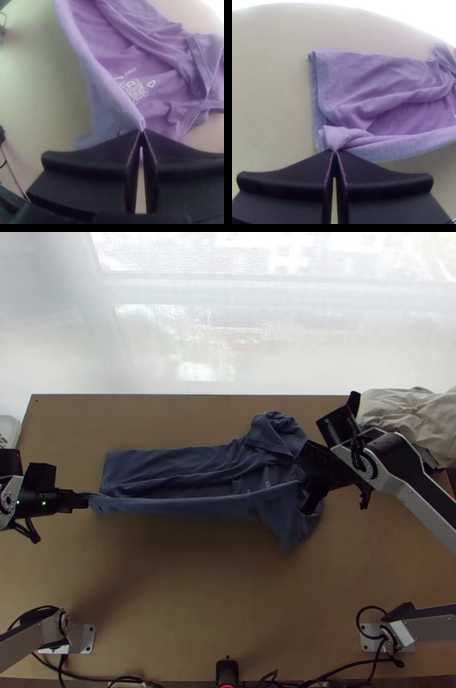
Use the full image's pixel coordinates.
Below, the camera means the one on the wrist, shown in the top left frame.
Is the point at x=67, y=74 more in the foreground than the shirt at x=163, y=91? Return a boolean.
False

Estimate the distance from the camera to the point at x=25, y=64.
0.325 metres.

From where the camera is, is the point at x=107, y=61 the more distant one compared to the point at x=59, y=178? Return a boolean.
True

